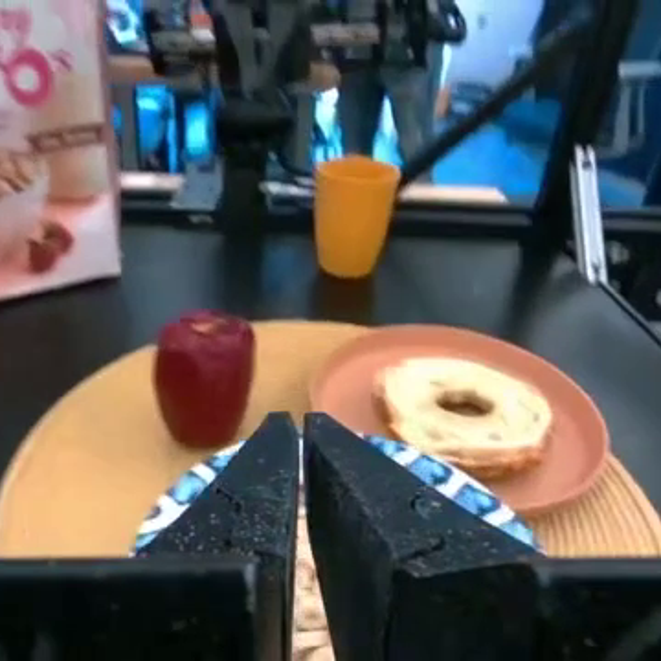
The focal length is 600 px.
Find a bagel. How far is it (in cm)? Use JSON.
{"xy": [465, 412], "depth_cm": 40.1}
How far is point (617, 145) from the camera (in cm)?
278.9
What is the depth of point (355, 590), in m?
0.073
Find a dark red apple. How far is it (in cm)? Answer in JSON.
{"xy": [204, 368], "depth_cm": 33.7}
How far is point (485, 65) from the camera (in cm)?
424.1
